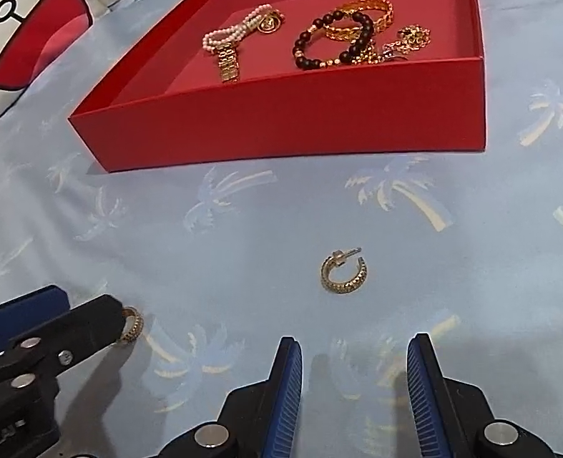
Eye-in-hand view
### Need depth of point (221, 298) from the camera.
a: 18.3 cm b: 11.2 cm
a

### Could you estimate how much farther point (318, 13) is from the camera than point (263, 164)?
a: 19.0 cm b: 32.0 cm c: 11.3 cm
c

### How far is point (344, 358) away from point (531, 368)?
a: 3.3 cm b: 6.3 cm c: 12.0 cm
b

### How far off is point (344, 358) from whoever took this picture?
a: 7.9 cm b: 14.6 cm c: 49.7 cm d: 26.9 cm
b

